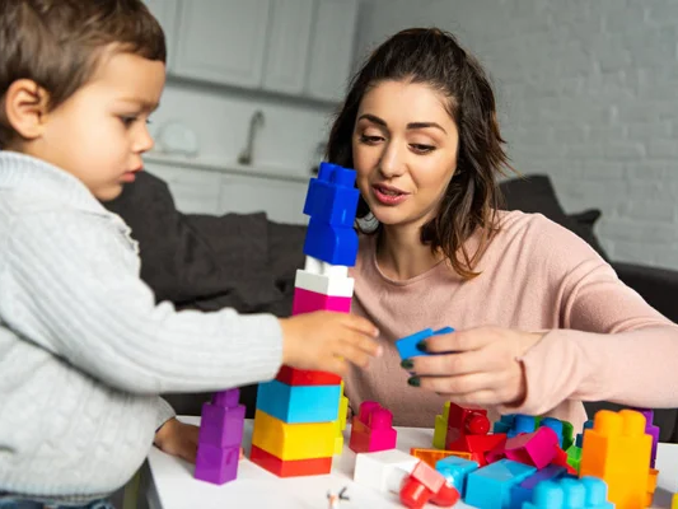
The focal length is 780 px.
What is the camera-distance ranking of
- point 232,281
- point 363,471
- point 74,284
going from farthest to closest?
point 232,281
point 363,471
point 74,284

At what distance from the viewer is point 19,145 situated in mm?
785

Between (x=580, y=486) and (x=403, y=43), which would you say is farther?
(x=403, y=43)

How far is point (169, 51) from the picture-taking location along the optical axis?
460cm

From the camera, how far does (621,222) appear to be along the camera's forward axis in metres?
3.21

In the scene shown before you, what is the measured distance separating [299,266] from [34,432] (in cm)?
167

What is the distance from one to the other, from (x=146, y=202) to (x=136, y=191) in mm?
40

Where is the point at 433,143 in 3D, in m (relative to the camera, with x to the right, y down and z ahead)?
(0.15, -0.18, 1.28)

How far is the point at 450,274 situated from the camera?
1.41 meters

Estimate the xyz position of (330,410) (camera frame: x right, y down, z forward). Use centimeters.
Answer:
(-1, 17, 86)

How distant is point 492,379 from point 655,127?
2.59m

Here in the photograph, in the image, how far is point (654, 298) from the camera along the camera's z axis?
2.10m

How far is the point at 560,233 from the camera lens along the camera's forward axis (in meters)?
1.36

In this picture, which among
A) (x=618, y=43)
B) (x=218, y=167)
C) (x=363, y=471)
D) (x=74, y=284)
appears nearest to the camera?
(x=74, y=284)

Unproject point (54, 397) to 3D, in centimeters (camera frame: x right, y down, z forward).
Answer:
(-26, 13, 72)

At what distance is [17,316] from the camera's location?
2.28ft

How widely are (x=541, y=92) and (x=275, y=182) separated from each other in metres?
1.76

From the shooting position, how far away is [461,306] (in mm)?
1384

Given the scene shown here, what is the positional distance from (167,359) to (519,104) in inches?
135

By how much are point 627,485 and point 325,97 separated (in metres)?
4.55

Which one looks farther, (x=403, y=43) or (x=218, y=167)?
(x=218, y=167)

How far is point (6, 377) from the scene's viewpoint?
28.1 inches

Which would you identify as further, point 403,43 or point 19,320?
point 403,43
